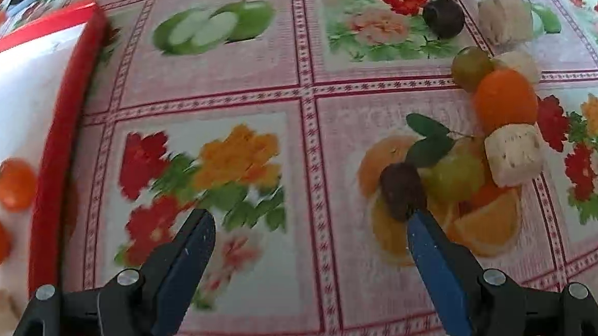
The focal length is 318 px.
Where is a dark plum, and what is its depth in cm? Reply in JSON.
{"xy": [401, 189], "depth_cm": 12.8}
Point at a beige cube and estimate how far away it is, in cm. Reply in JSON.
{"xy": [513, 161], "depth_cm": 12.2}
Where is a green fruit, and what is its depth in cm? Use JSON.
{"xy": [457, 174], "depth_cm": 12.8}
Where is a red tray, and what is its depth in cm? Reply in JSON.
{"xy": [62, 115], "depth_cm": 14.0}
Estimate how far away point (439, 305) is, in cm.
7.8
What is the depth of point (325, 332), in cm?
11.2
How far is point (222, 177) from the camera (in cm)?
14.7
